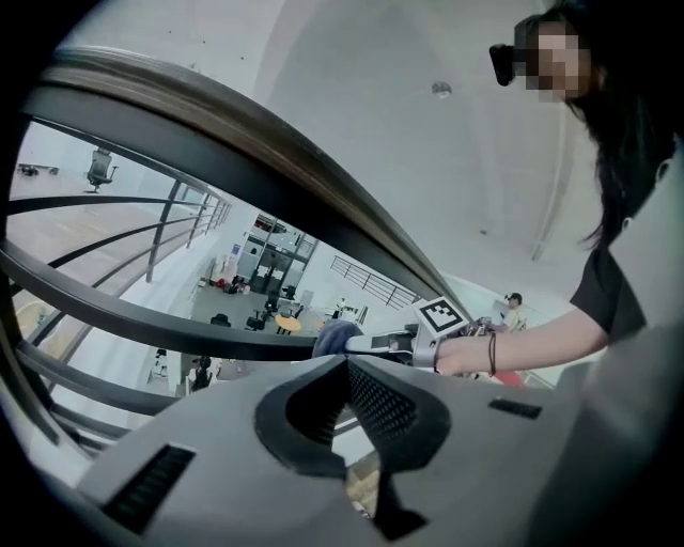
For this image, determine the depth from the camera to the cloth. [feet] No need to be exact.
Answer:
1
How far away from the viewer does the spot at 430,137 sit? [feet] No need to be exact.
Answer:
8
